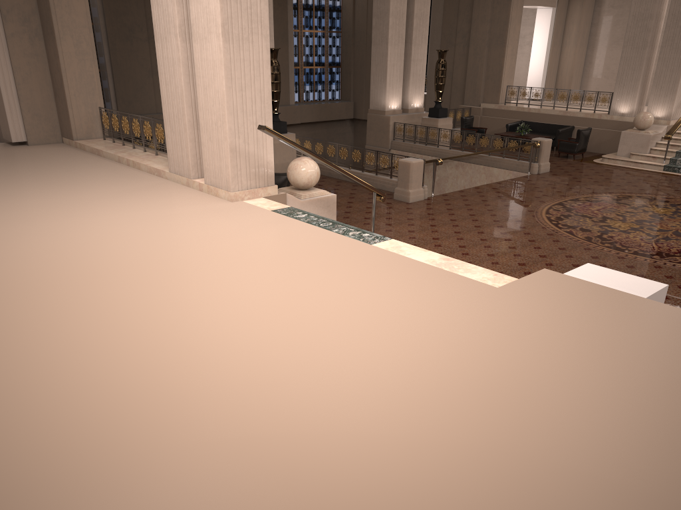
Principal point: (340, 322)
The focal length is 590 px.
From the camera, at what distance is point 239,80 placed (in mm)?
7236

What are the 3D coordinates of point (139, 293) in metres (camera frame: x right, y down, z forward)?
(-1.67, -0.24, 4.86)

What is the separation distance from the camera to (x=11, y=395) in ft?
11.3

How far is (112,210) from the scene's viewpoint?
23.8 feet

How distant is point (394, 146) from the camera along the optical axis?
17874 millimetres

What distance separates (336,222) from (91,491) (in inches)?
186

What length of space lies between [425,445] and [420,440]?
1.8 inches

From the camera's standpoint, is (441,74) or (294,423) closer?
(294,423)

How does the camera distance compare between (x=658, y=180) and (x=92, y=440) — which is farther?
(x=658, y=180)

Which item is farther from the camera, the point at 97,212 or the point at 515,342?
the point at 97,212

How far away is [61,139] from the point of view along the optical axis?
12025mm

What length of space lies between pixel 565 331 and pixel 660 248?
20.3 ft

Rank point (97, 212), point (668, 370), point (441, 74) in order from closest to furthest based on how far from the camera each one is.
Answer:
1. point (668, 370)
2. point (97, 212)
3. point (441, 74)

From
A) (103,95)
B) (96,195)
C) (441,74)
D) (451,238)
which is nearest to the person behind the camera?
(96,195)

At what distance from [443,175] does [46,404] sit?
14919 mm

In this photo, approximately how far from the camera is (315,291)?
4946 millimetres

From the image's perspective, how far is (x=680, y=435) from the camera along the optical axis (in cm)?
317

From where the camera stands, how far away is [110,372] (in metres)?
3.69

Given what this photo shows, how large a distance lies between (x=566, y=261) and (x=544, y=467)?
646 centimetres

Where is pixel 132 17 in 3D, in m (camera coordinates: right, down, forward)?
(-6.52, -9.57, 18.39)

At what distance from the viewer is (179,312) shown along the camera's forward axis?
4531mm

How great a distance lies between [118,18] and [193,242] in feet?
51.3

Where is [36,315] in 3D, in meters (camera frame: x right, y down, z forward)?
(-2.31, -0.05, 4.45)
